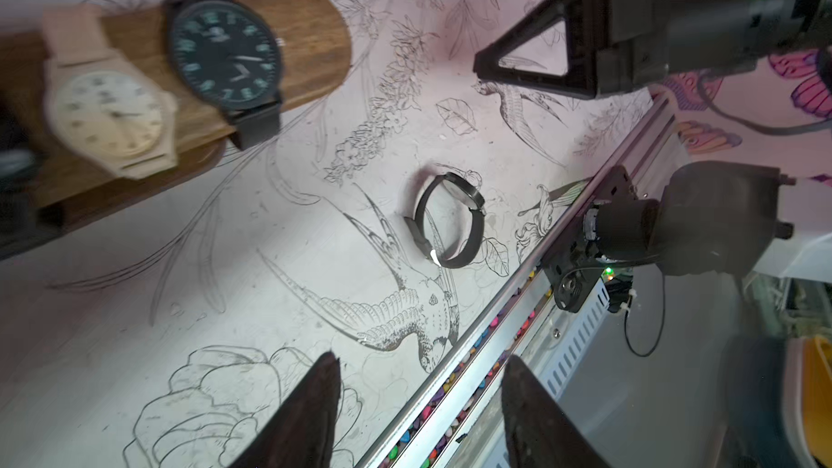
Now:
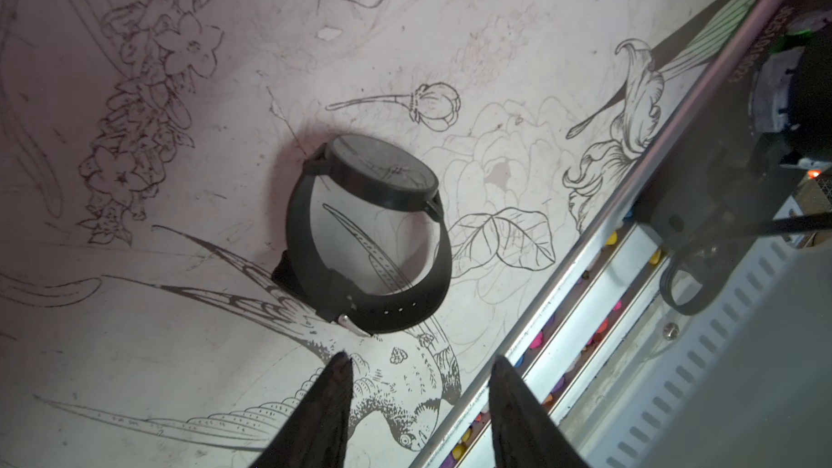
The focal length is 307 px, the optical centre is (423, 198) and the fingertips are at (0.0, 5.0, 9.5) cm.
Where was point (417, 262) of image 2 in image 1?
[453, 248]
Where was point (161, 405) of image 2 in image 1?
[313, 282]
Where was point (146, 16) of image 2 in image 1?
[385, 104]
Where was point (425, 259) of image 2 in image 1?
[457, 247]
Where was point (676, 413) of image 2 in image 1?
[559, 396]
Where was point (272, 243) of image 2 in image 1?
[397, 212]
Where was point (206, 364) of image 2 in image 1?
[344, 265]
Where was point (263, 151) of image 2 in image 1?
[407, 170]
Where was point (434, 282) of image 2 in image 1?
[467, 252]
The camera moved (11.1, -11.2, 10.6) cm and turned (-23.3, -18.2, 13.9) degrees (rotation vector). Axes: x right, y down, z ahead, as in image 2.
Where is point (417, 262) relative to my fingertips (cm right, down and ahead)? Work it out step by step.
Match in image 1: (453, 248)
Lens distortion: small
Corrected for the turn = (453, 248) rotated by (23.3, 18.2, -13.9) degrees = (557, 97)
Shift in y = 97 - 262 = -165 px
Pixels from centre = 97 - 198 = -101 px
Depth = (focal length * move down - pixels from centre * move ahead) / shift = (307 * (-11.2) - (-101) * 10.6) / (-165) = (-3438.4 - (-1070.6)) / (-165) = -2367.8 / (-165) = 14.4 cm
Right of the camera ~ -0.3 cm
Down from the camera ~ 2.8 cm
From the fingertips = (right, down, depth) - fingertips = (-0.3, 2.8, 14.4) - (0.0, 5.0, 9.5) = (-0.3, -2.2, 4.9) cm
Between the fingers? no
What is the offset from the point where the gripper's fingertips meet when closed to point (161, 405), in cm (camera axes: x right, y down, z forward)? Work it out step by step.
Match in image 1: (313, 282)
Lens distortion: small
Corrected for the turn = (313, 282) rotated by (23.3, 18.2, -13.9) degrees = (424, 165)
Shift in x = 424 - 161 = 263 px
Pixels from centre = 424 - 423 = 1 px
Depth = (focal length * move right - pixels from centre * move ahead) / shift = (307 * 11.1 - 1 * 10.6) / 263 = (3407.7 - 10.6) / 263 = 3397.1 / 263 = 12.9 cm
Right of the camera ~ -11.0 cm
Down from the camera ~ 8.2 cm
From the fingertips = (right, down, depth) - fingertips = (-11.0, 8.2, 12.9) - (0.0, 5.0, 9.5) = (-11.0, 3.2, 3.4) cm
Between the fingers? no
